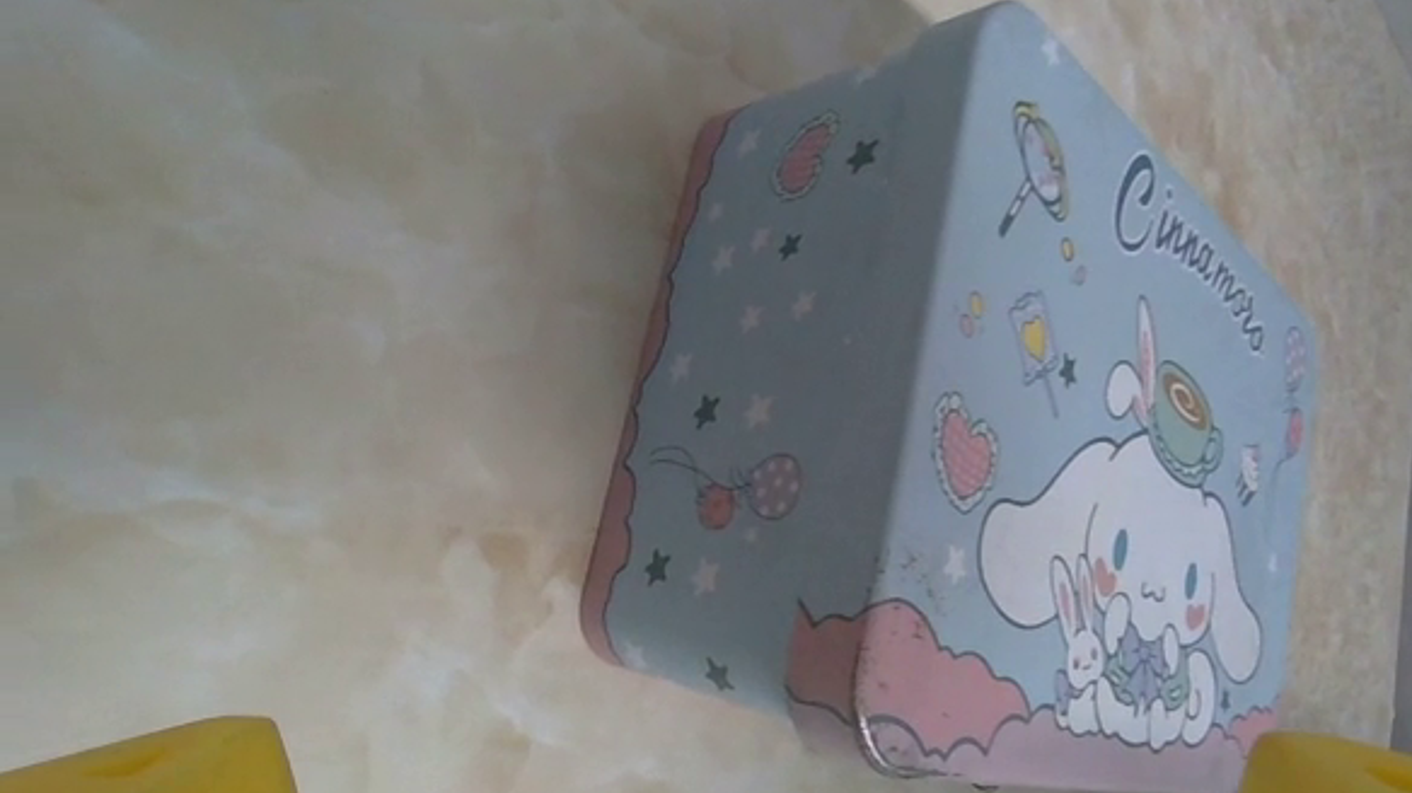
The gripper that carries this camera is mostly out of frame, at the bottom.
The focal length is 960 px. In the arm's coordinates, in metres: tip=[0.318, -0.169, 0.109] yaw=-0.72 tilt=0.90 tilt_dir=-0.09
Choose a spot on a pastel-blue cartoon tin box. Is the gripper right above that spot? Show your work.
Pastel-blue cartoon tin box: at (958, 484)
Where the gripper would land: (365, 639)
Offset right in the image ~ 0.061 m
Offset up in the image ~ 0.027 m
Image right, in the arm's axes = (cos(yaw), sin(yaw)) = (cos(-0.72), sin(-0.72)) = (0.752, -0.659)
Image up, in the arm's axes = (-sin(yaw), cos(yaw)) = (0.659, 0.752)
Move = offset right * image right + offset up * image up = 0.061 * (0.752, -0.659) + 0.027 * (0.659, 0.752) = (0.064, -0.020) m
Target = tip + move = (0.318, -0.169) + (0.064, -0.020) = (0.382, -0.189) m
Distance to move = sqrt(0.064**2 + (-0.020)**2) = 0.067 m
Lined up (within 0.02 m)? 0.067 >= 0.02, so no
